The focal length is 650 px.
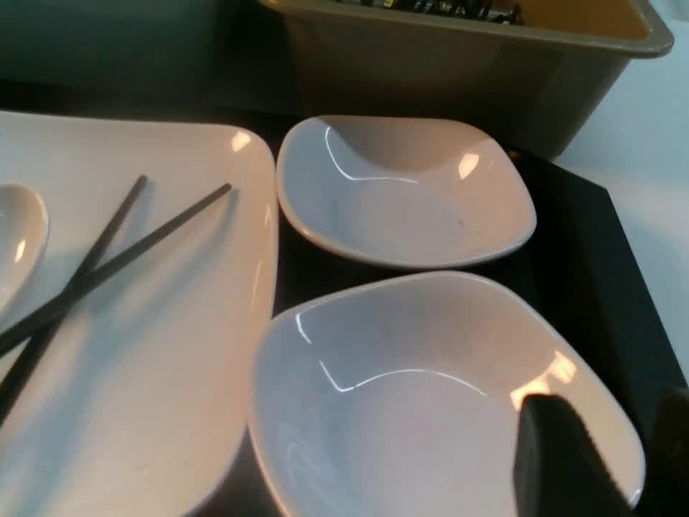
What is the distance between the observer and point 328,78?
14.57 inches

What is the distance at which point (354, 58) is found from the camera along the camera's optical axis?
0.354m

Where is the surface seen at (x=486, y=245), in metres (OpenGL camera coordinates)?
(0.068, 0.006, -0.308)

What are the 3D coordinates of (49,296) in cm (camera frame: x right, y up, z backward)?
(-12.6, -1.7, -28.8)

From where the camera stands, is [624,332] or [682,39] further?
[682,39]

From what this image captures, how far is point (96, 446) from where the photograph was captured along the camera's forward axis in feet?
0.776

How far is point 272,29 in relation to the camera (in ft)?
1.230

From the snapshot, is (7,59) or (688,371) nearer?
(688,371)

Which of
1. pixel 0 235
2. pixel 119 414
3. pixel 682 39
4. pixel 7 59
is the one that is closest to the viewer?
pixel 119 414

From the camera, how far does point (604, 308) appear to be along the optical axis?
27.7 centimetres

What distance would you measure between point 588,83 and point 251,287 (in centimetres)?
21.7

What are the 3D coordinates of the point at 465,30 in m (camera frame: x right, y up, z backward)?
(0.061, 0.114, -0.327)

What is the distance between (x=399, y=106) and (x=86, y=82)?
0.184 metres

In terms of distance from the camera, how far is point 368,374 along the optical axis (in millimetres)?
267

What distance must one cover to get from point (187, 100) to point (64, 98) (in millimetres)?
69

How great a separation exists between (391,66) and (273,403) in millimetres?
203

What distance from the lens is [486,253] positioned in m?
0.289

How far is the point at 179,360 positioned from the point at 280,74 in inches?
8.73

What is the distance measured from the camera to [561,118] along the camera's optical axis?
38.1cm

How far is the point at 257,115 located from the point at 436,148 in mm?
110

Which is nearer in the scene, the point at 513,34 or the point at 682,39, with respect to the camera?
the point at 513,34

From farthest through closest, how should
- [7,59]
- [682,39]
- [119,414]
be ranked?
[682,39]
[7,59]
[119,414]

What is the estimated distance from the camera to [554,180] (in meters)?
0.345
